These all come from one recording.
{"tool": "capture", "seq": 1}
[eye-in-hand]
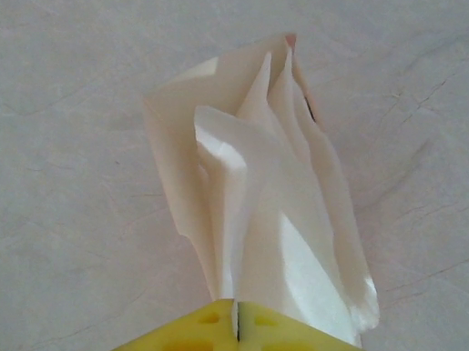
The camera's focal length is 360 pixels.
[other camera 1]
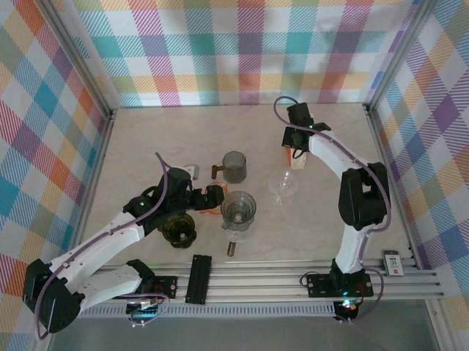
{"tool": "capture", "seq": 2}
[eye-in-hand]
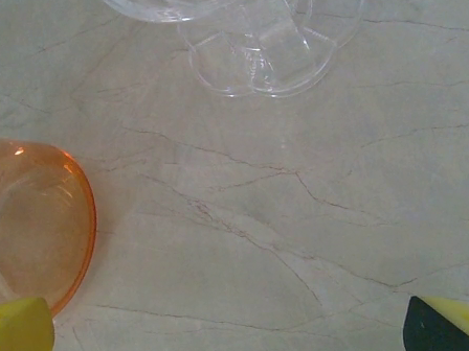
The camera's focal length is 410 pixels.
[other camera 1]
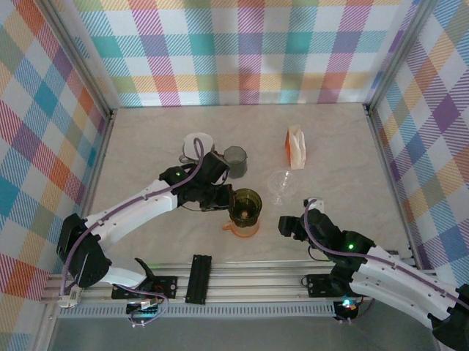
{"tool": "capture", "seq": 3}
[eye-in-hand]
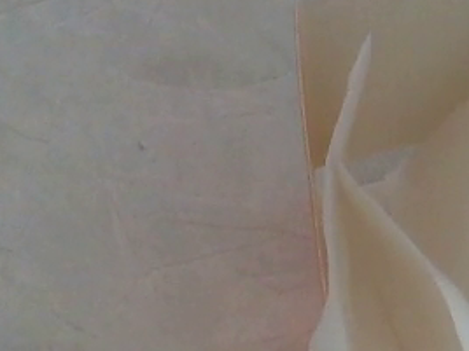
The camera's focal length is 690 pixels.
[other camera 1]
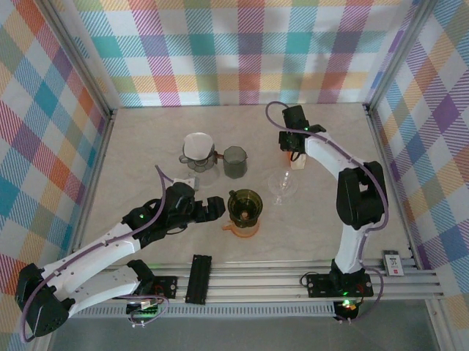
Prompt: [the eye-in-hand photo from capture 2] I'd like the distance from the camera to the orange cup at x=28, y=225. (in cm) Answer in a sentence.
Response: It's 23.9 cm away.

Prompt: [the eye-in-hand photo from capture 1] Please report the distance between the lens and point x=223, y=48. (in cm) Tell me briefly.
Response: Estimated at 23.4 cm.

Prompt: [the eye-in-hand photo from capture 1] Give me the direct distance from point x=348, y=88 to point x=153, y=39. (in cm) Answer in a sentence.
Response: It's about 13.1 cm.

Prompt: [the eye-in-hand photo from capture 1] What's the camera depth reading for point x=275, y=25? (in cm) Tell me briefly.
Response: Around 23.4 cm.

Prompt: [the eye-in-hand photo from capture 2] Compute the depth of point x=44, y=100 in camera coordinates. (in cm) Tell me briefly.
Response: Close to 26.0 cm.

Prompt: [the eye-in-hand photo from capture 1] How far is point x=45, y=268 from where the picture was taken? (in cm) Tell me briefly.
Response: Looks like 21.7 cm.

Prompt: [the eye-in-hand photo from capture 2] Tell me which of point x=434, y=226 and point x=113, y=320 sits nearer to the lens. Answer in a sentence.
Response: Point x=434, y=226 is the nearer one.

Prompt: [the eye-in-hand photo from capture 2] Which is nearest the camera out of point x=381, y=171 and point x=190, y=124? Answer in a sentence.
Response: Point x=381, y=171 sits closer.

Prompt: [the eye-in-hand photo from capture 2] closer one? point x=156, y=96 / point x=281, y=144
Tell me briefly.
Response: Point x=281, y=144, it seems.

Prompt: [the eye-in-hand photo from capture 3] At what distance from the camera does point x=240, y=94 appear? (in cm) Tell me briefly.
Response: Roughly 22.0 cm.

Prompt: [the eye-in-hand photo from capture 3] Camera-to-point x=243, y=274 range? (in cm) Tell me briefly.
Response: 20.4 cm or so.

